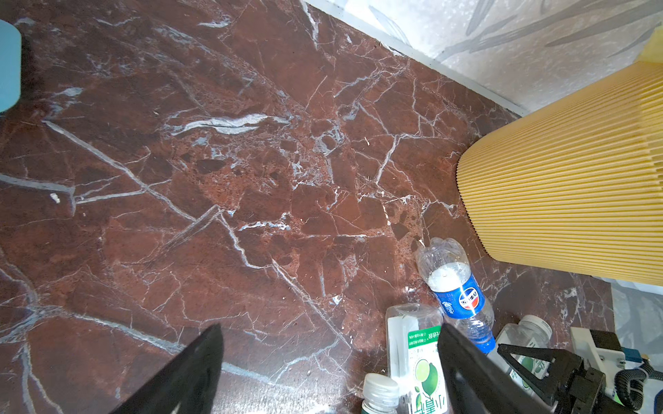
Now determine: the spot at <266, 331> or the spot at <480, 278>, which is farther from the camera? The more distant is the spot at <480, 278>.
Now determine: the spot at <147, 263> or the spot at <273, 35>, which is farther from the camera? The more distant is the spot at <273, 35>.
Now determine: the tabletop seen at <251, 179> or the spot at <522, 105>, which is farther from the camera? The more distant is the spot at <522, 105>.
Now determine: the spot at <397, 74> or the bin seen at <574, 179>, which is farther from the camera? The more distant is the spot at <397, 74>.
